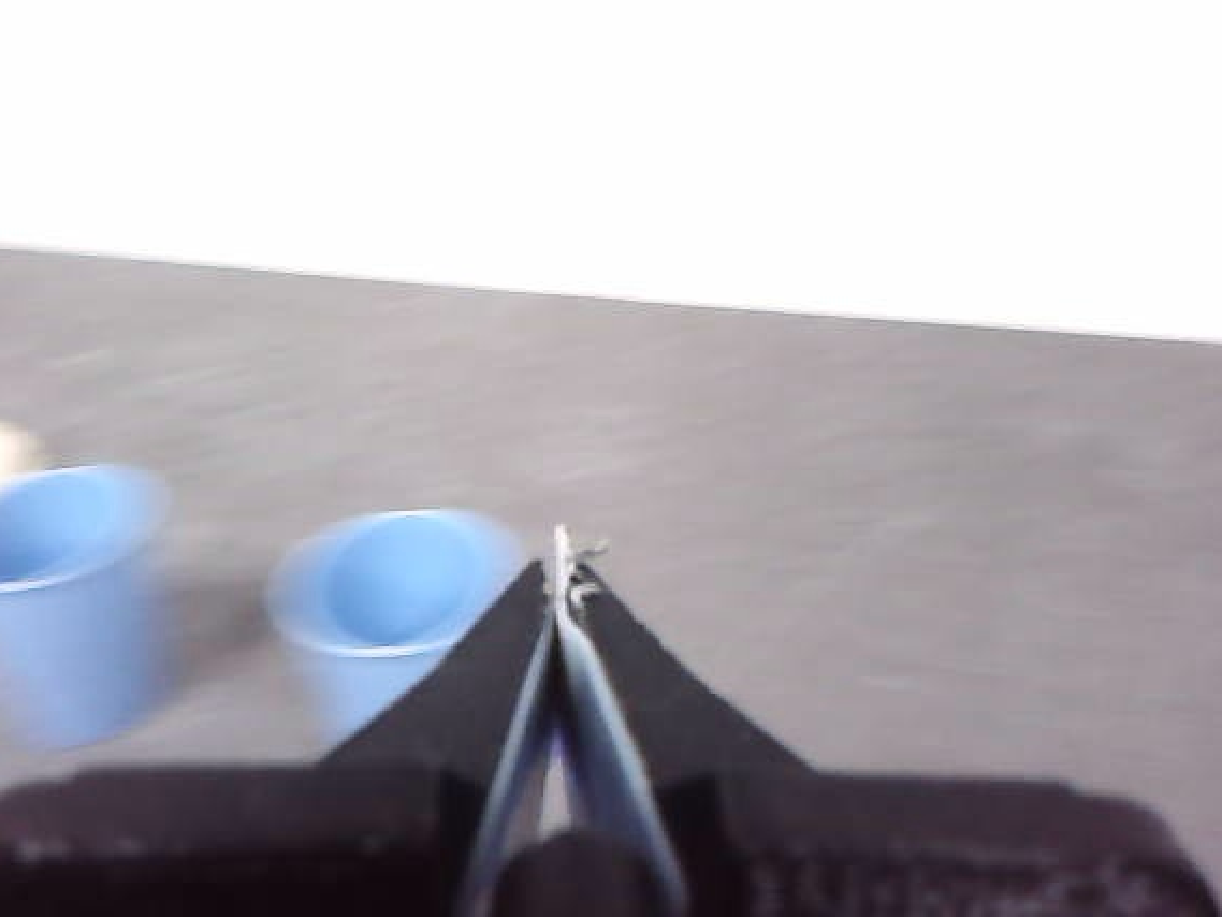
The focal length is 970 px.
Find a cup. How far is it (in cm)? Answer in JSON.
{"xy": [39, 585], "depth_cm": 38.1}
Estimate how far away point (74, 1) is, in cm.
78.2
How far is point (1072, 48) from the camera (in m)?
0.665
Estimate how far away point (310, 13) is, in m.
0.752
